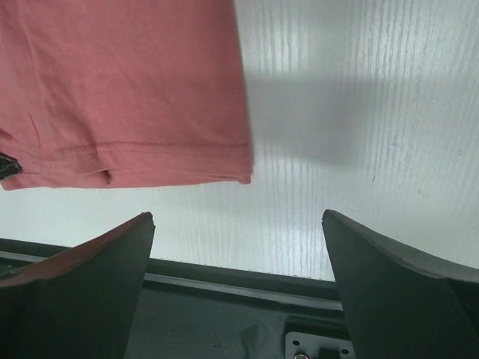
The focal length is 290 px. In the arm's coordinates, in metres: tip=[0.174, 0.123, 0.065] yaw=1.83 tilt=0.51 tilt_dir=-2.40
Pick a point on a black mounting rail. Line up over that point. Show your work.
Black mounting rail: pixel (224, 292)
Where the gripper would land: (259, 172)
Gap right in the picture ≈ -0.029 m
Gap up in the picture ≈ -0.125 m
Picture right, in the arm's axes = (cos(yaw), sin(yaw)) = (cos(1.83), sin(1.83)) = (-0.256, 0.967)
Picture up, in the arm's axes = (-sin(yaw), cos(yaw)) = (-0.967, -0.256)
Move = gap right × picture right + gap up × picture up = -0.029 × (-0.256, 0.967) + (-0.125) × (-0.967, -0.256) = (0.128, 0.004) m
Target = tip + move = (0.174, 0.123) + (0.128, 0.004) = (0.302, 0.127) m
Distance to move = √(0.128² + 0.004²) = 0.128 m
Lined up already (within 0.02 m)? 0.128 ≥ 0.02, so no
